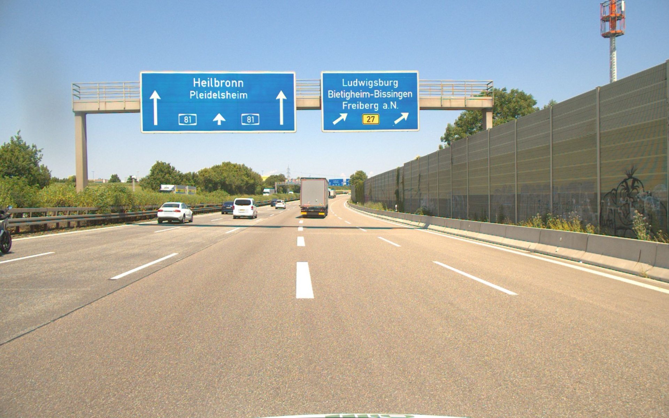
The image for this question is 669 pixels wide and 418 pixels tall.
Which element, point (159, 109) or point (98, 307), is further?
point (159, 109)

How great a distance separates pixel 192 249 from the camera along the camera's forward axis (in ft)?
61.0

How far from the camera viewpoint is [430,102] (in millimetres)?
34788

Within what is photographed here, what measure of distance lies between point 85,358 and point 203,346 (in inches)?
45.5

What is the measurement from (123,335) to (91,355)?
830mm

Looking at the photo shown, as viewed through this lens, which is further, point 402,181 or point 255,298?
point 402,181

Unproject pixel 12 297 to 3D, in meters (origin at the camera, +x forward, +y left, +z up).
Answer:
(8.90, 5.18, -1.39)

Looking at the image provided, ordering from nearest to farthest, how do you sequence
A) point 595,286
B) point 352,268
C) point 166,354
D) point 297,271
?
1. point 166,354
2. point 595,286
3. point 297,271
4. point 352,268

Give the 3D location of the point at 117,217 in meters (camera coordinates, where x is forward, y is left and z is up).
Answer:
(38.58, 15.23, -0.80)

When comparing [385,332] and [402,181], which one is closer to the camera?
[385,332]

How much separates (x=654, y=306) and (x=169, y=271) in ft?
31.1

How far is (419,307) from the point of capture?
8632 millimetres

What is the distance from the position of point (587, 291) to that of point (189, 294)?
7199 millimetres

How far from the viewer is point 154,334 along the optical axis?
658 cm

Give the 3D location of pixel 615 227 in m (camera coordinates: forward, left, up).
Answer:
(19.03, -9.33, -0.72)

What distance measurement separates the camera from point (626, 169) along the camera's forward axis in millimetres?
18297

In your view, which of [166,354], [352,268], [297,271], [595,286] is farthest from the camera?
[352,268]

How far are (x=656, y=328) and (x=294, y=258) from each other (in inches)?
400

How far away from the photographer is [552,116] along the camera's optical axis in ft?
78.3

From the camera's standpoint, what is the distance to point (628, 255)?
581 inches

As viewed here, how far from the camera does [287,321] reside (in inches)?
296

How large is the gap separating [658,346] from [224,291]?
21.8 feet

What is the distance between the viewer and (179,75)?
33708 millimetres
